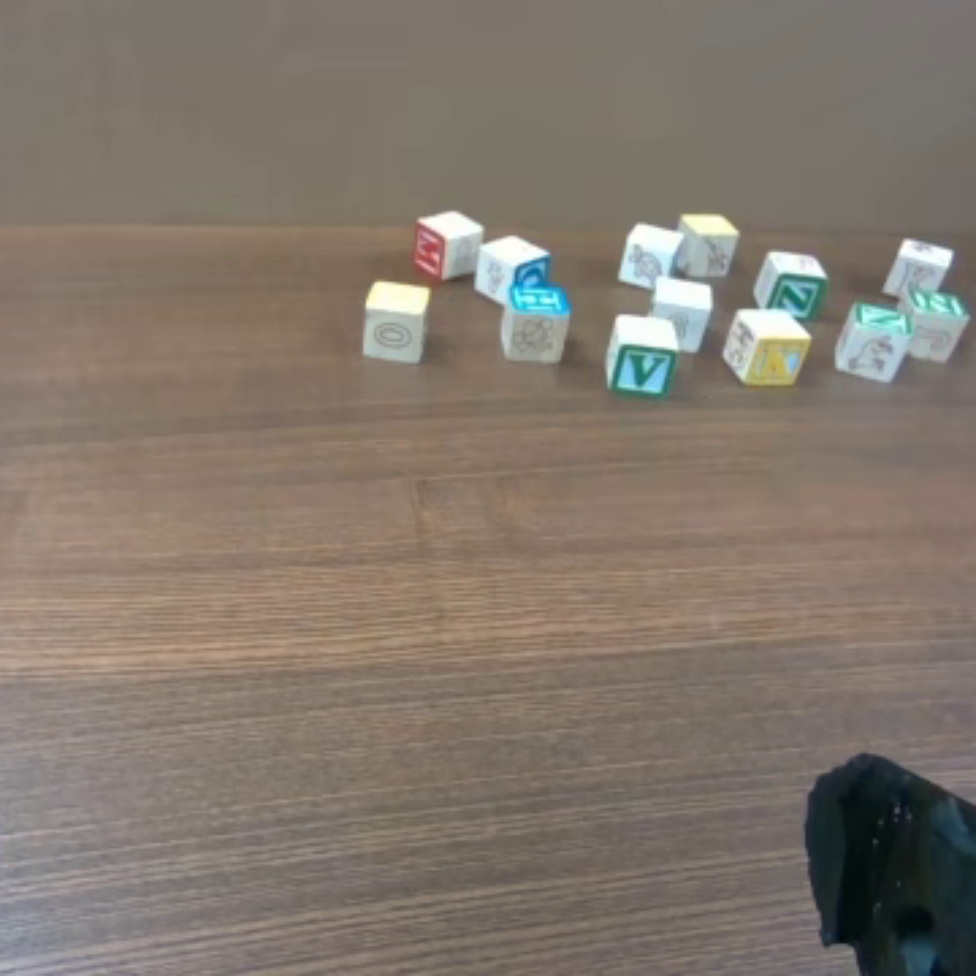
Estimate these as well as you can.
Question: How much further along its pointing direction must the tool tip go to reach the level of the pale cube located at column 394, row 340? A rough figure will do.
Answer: Still 37 cm.

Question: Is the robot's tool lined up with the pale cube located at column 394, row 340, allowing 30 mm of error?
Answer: no

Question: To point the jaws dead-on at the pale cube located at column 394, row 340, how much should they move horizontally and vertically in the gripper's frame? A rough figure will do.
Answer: You'd move 1 cm left and 6 cm down.

